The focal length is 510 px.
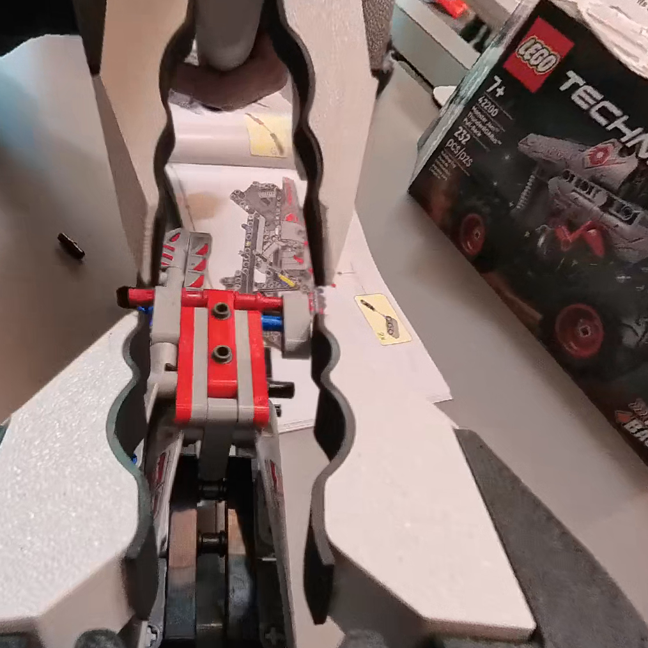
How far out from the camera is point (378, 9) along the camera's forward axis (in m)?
0.174

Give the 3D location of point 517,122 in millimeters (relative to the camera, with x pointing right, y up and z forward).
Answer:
(114, 125, 367)

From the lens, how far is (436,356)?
12.91 inches

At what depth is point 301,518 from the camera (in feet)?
0.726

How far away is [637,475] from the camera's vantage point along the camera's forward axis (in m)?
0.341

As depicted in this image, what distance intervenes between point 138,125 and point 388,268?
231 millimetres

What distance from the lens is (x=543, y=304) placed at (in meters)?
0.377

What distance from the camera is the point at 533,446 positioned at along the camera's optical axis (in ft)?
1.039

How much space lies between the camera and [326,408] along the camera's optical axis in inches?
4.13

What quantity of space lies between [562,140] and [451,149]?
0.075m

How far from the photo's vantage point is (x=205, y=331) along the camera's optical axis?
14.3 cm

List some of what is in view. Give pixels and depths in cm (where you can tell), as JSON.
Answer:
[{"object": "open instruction booklet", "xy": [382, 346]}, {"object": "small black pin", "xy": [70, 245], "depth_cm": 24.7}, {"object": "model", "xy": [220, 361], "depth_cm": 13.7}]

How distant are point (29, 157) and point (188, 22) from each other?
17.5 centimetres

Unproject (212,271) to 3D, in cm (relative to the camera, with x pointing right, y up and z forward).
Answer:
(-6.7, 2.8, 28.8)
